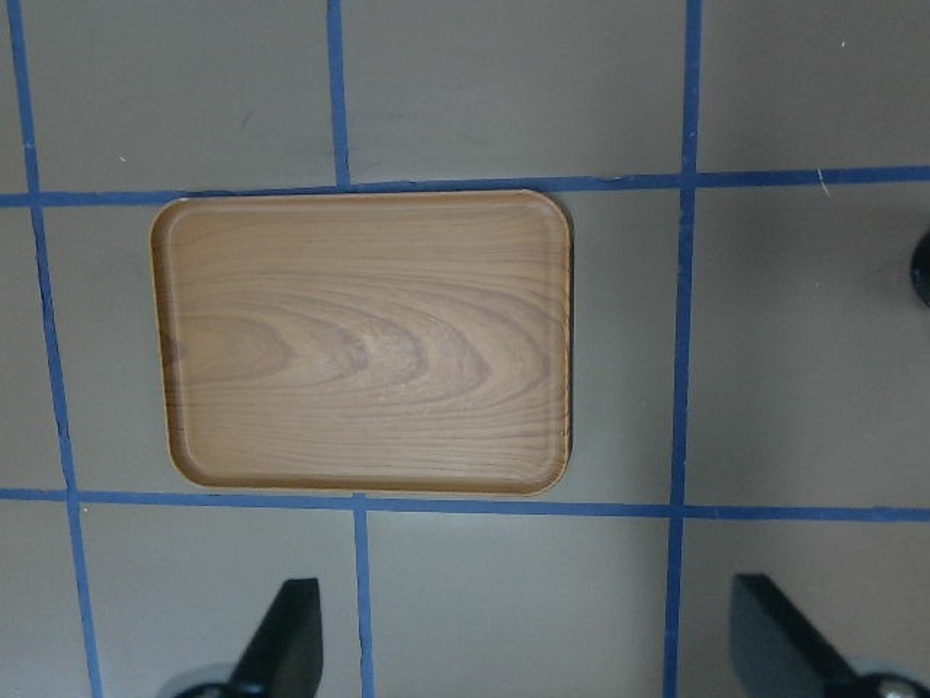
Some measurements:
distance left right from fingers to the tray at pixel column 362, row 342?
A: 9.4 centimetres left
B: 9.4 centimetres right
A

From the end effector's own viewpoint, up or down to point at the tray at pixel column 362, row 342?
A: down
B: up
B

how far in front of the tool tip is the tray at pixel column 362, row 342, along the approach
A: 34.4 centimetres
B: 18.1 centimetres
A

